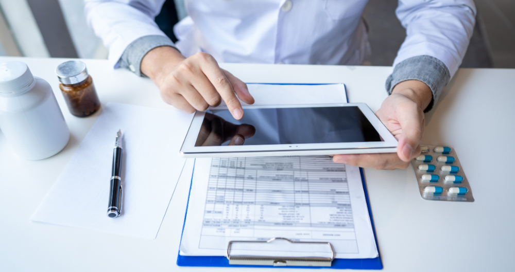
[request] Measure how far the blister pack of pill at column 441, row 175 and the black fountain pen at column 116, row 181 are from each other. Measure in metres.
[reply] 0.406 meters.
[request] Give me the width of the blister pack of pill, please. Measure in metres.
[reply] 0.064 meters.
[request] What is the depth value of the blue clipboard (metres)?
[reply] 0.360 meters.
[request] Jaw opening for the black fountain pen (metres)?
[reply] 0.011 meters.
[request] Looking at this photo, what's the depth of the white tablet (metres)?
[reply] 0.420 meters.
